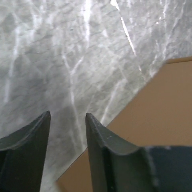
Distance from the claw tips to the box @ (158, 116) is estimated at 111 mm.
